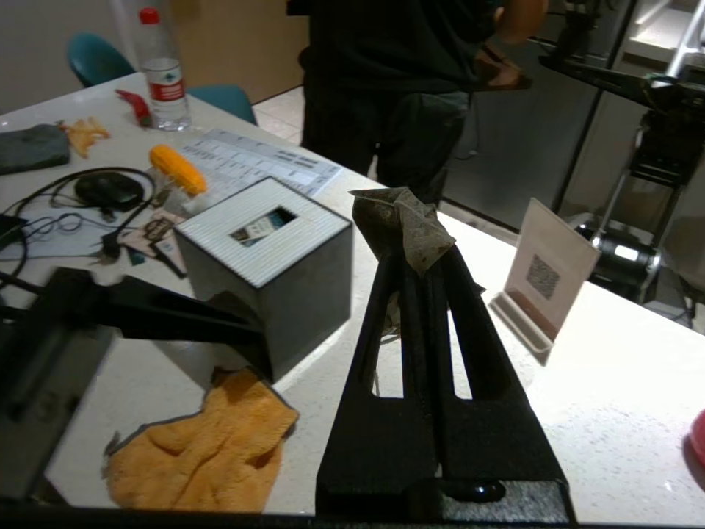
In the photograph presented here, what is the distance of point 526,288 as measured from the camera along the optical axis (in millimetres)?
571

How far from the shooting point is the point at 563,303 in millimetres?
519

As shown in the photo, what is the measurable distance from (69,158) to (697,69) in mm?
1296

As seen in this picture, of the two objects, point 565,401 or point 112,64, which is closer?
point 565,401

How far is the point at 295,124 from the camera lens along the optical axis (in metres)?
2.518

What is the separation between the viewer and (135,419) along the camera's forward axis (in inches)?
19.62

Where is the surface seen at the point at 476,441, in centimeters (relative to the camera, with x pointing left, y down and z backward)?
(-1.9, 2.8, -7.3)

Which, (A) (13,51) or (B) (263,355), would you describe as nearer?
(B) (263,355)

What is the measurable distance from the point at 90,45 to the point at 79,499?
4.248 ft

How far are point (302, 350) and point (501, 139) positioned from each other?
1307 millimetres

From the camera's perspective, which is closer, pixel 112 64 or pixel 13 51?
pixel 112 64

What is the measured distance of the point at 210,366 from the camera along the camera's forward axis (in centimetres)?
54.6

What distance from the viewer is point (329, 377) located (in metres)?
0.534

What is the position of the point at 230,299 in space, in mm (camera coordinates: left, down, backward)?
(123, 35, -477)

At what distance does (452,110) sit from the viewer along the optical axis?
0.996m

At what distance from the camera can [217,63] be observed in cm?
236.0

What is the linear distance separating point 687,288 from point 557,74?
0.802 m

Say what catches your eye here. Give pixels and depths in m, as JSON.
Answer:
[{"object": "tea bag", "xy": [402, 228], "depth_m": 0.113}]
